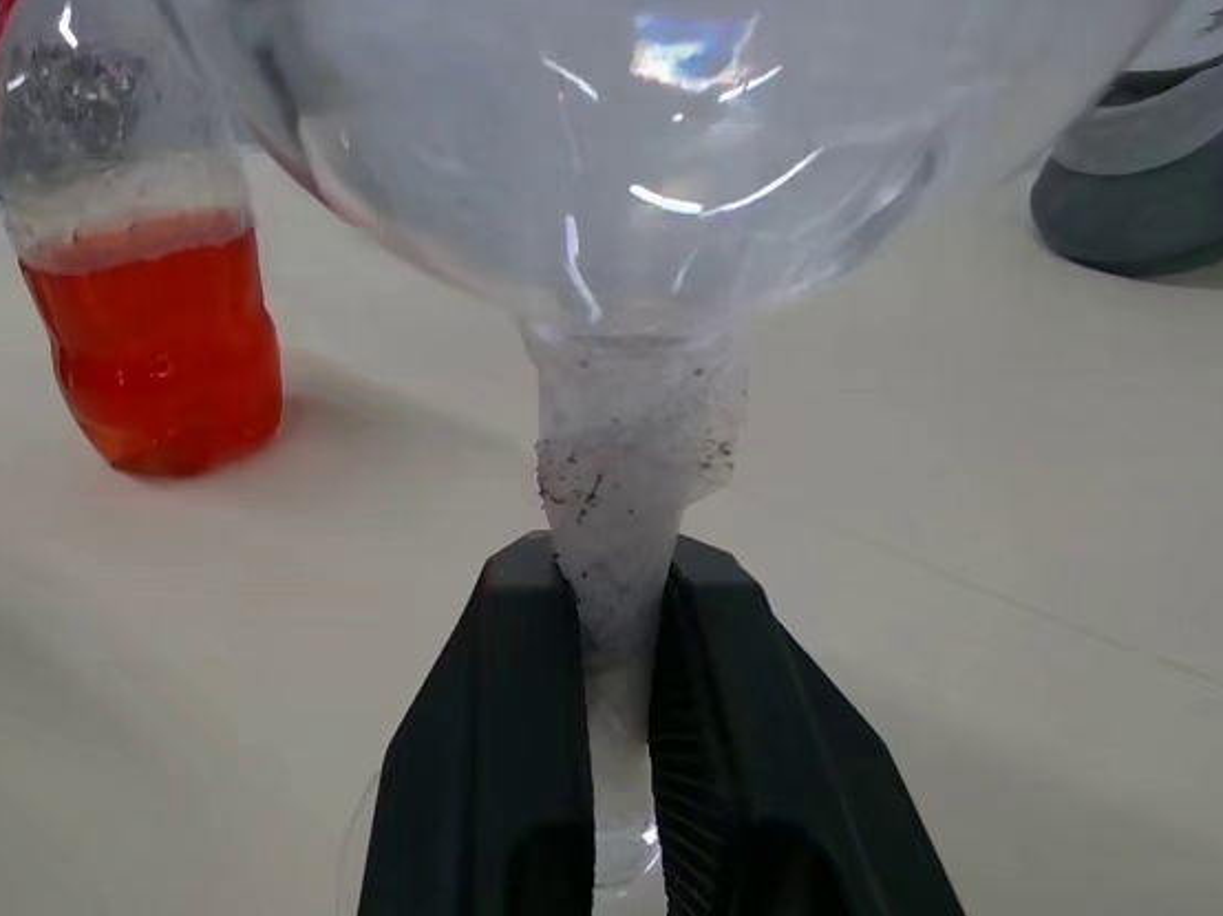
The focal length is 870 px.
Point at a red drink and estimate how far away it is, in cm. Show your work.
Pixel: (151, 307)
Endpoints: (132, 226), (190, 474)
Size in the image = sqrt((190 - 132)**2 + (474 - 226)**2) = 255 px
Physical size ~ 7.6 cm
Depth = focal length * physical size / size in the image = 870 * 7.6 / 255 = 25.9 cm
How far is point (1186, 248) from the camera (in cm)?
32.5
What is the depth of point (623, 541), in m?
0.074
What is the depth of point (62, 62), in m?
0.212
